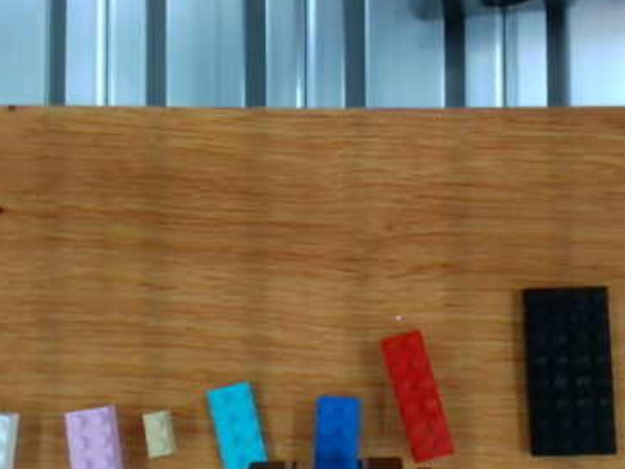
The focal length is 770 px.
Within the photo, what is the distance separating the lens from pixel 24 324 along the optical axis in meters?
0.30

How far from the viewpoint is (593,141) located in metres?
0.30

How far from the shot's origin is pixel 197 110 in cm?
31.1

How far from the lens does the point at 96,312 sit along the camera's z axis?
0.30 metres

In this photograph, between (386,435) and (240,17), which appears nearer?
(386,435)

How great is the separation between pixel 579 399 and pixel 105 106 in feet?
0.71

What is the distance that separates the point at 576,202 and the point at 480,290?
5.1 cm

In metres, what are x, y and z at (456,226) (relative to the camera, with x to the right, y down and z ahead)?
(0.057, -0.003, 0.303)

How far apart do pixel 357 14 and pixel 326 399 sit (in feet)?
0.50

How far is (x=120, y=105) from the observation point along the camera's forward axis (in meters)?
0.32

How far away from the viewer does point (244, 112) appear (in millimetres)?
311

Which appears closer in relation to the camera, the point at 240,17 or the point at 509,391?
the point at 509,391

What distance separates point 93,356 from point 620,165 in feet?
0.72

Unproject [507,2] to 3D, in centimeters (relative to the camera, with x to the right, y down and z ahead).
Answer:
(7.5, -8.9, 30.1)

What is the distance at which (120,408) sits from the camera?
30.0cm

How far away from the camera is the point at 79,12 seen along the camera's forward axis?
32.0 cm

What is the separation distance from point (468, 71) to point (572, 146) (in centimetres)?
5.1

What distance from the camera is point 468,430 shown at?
0.967ft

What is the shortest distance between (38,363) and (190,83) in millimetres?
126

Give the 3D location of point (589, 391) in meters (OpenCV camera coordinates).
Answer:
(0.105, 0.059, 0.289)
